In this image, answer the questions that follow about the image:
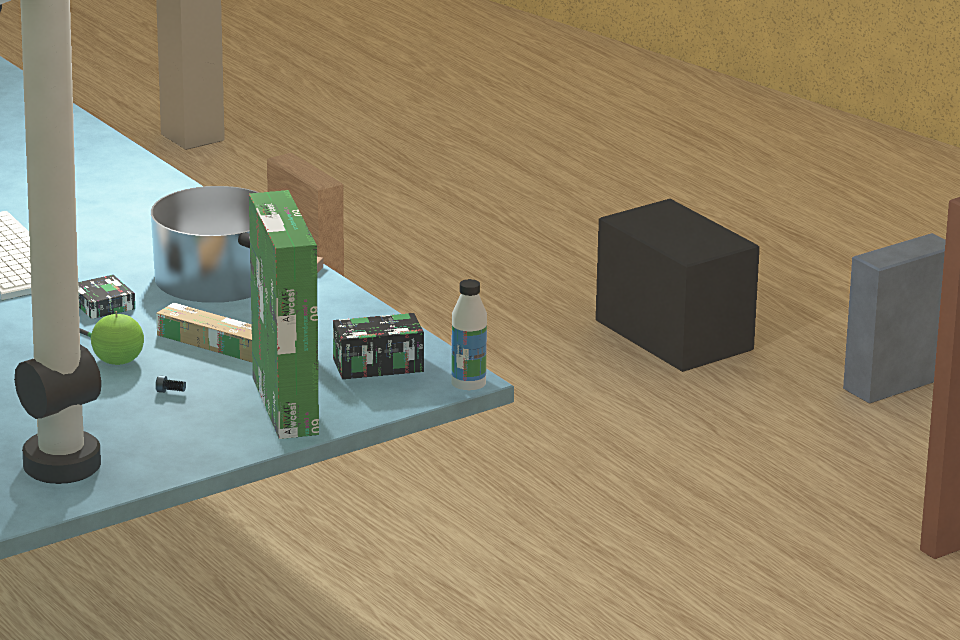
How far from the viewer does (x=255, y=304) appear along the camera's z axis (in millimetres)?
4517

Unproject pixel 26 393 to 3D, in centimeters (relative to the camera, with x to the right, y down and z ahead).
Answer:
(-62.5, 10.1, 427.7)

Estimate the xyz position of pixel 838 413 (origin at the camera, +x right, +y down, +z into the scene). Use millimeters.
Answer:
(723, 189, 6262)

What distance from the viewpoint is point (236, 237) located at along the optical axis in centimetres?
480.5

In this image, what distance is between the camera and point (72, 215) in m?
4.165

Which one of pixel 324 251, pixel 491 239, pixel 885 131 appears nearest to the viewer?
pixel 324 251

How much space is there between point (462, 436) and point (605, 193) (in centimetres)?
128.5

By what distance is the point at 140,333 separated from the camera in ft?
15.174

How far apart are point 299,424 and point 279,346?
0.130 meters

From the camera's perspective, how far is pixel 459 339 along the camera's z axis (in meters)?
4.550

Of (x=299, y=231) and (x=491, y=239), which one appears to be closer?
(x=299, y=231)

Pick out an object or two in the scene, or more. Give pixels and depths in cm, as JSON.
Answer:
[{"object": "pot", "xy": [203, 244], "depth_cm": 480.1}]

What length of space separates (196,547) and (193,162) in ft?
6.124

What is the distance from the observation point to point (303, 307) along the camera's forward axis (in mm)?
4353

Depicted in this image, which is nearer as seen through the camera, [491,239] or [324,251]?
[324,251]

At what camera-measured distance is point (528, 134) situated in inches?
299.39

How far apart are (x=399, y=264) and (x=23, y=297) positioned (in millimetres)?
2111

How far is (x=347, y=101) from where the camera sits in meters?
7.790
